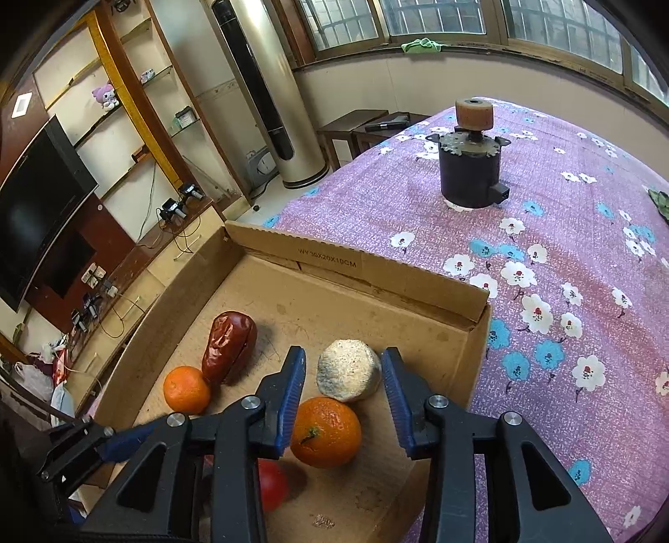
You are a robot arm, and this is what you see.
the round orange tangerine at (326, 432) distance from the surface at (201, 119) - 188.2 cm
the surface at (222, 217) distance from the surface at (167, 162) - 60.2 cm
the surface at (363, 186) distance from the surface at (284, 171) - 175.0 cm
